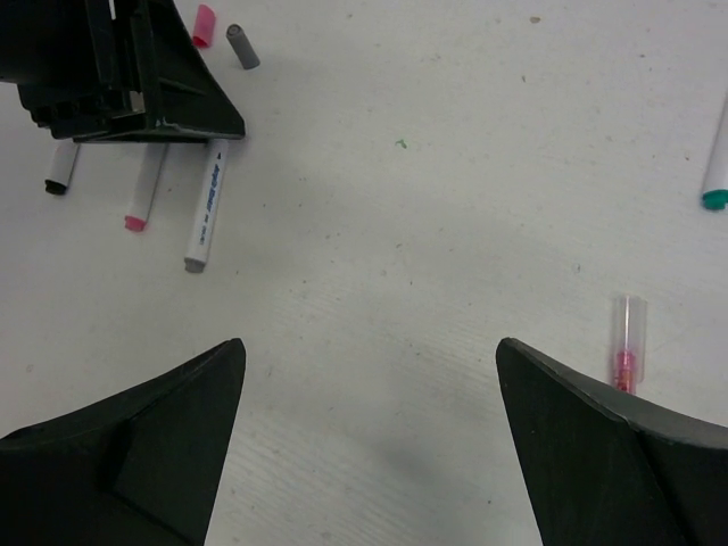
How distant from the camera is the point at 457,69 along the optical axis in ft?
0.968

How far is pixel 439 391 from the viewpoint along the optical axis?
0.242 meters

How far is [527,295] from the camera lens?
249 millimetres

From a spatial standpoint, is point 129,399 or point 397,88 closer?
point 129,399

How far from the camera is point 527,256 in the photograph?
0.255 m

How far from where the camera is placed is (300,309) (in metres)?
0.266

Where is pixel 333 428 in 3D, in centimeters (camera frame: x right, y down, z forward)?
(-2.2, 8.1, 24.5)

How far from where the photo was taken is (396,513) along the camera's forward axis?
0.229 metres

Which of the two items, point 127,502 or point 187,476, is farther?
point 187,476

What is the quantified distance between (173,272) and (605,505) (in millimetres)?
270

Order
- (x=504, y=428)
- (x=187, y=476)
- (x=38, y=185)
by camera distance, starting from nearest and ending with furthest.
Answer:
(x=187, y=476) < (x=504, y=428) < (x=38, y=185)

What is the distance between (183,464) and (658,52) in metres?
0.338

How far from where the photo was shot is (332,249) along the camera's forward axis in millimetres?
273

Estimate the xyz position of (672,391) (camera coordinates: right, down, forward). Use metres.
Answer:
(0.152, 0.057, 0.225)

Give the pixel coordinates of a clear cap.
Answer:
(626, 341)

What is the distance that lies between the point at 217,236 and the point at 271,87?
11.4 centimetres

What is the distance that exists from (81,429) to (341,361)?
7.17 inches

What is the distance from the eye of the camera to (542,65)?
0.941 feet
